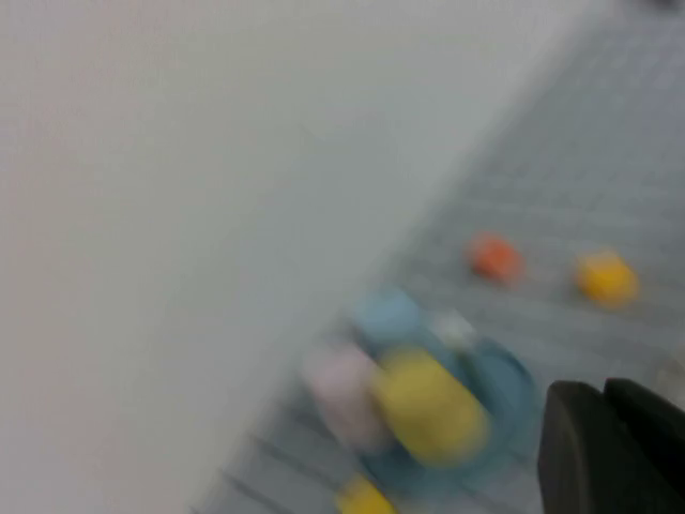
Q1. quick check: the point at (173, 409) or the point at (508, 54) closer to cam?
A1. the point at (173, 409)

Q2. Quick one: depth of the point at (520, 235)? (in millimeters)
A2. 814 mm

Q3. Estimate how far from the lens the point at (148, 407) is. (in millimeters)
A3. 677 mm

